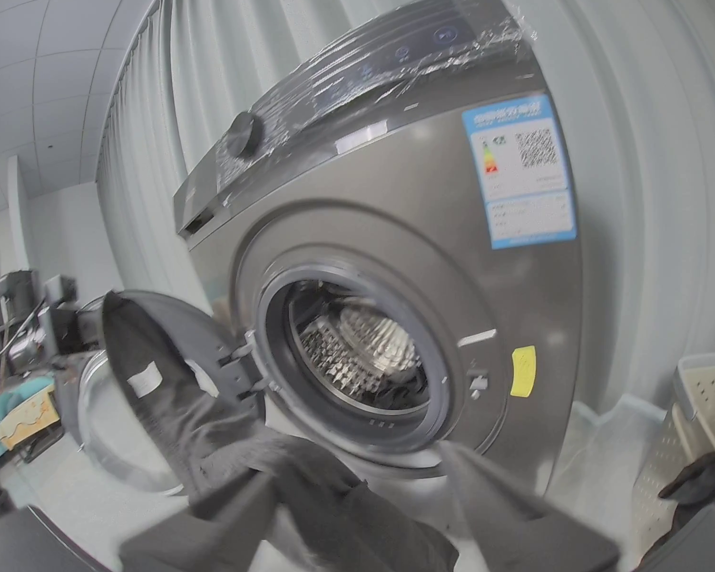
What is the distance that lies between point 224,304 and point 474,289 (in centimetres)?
42.7

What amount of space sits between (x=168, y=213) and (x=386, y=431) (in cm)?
167.5

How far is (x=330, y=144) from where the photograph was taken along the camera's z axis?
223 millimetres

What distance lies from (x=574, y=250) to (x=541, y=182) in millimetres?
58

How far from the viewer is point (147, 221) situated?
5.057 ft

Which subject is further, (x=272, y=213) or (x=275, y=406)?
(x=275, y=406)

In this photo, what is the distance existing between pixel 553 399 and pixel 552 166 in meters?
0.212

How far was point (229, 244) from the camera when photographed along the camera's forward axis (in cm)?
36.3

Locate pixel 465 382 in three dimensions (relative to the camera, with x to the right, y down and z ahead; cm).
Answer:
(11.9, 10.4, 24.2)

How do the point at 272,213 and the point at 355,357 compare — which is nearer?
the point at 272,213

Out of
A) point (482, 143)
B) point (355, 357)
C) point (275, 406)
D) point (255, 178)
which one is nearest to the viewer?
point (482, 143)

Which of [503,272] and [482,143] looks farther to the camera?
[503,272]

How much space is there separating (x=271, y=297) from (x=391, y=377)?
0.989 feet

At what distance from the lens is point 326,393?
47.1 centimetres

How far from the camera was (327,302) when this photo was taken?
0.715 meters

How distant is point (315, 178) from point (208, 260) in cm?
29.2

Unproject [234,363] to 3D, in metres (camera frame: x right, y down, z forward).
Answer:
(-0.226, 0.138, 0.408)

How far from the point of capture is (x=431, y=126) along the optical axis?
0.581 feet

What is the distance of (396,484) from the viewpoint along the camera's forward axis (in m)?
0.358

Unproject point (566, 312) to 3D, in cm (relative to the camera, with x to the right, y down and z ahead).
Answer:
(17.5, 1.8, 16.6)

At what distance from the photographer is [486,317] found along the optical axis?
0.208m

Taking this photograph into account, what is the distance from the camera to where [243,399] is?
0.415 m

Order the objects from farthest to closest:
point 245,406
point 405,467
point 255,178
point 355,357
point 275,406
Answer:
point 355,357
point 275,406
point 245,406
point 405,467
point 255,178
